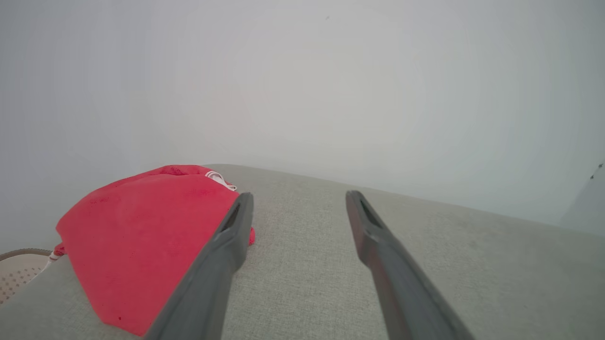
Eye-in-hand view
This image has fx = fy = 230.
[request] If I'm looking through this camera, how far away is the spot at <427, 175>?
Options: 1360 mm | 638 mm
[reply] 638 mm
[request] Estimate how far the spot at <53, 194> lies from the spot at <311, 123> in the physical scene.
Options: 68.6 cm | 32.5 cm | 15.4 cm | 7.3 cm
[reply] 68.6 cm
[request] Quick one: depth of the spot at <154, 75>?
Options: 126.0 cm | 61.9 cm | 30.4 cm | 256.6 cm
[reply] 61.9 cm
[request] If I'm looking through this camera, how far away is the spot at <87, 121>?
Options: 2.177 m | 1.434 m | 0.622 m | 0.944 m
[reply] 0.622 m
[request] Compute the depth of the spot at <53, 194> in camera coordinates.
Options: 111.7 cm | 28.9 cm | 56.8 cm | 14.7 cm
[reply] 56.8 cm
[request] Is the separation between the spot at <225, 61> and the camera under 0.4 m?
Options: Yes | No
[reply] No
